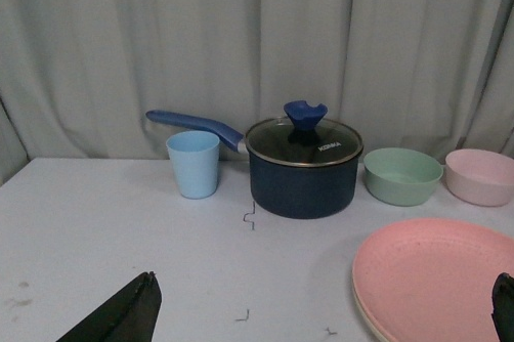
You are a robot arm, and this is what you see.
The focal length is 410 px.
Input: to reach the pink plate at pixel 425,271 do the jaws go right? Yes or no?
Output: Yes.
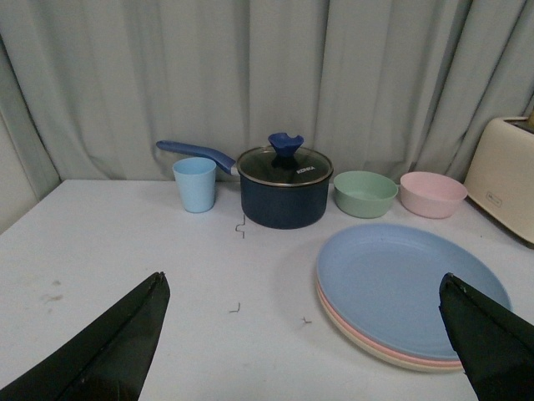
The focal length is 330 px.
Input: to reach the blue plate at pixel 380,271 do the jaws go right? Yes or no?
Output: Yes.
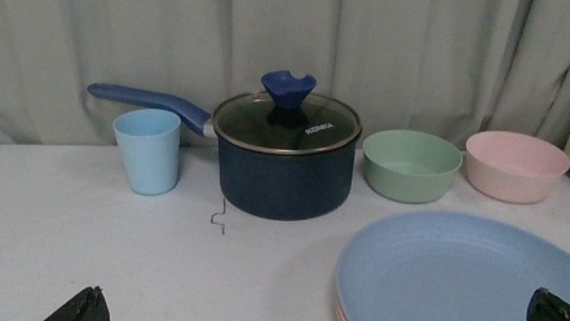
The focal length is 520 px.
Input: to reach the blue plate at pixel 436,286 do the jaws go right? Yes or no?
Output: Yes.
